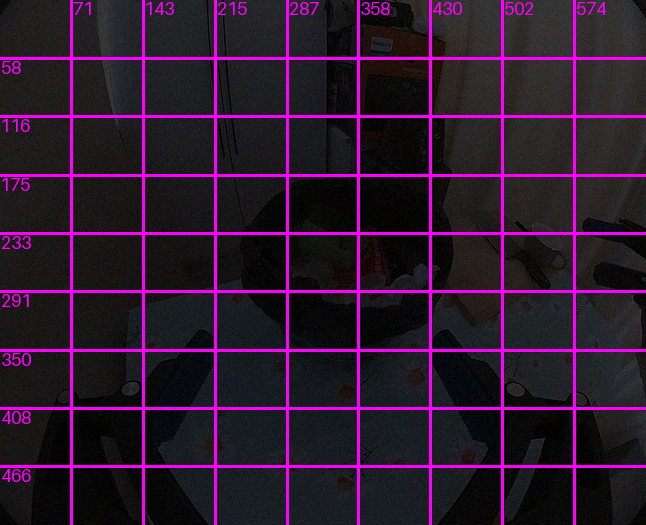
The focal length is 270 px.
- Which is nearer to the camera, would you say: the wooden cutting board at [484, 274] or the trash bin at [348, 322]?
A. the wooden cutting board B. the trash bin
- B.
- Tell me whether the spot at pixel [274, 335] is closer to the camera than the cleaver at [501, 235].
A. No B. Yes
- B.
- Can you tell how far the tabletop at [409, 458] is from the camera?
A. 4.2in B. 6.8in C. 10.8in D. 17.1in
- C.
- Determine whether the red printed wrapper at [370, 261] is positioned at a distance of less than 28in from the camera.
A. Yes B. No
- A.
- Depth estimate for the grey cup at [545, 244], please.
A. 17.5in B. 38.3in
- A.
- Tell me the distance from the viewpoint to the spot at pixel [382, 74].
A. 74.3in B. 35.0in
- B.
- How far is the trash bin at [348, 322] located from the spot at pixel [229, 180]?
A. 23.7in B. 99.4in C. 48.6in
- C.
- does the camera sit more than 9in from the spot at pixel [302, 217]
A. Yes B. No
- A.
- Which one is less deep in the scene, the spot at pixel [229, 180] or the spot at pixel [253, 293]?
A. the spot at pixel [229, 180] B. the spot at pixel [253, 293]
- B.
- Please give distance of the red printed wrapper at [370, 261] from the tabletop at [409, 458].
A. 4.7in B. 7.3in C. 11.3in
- C.
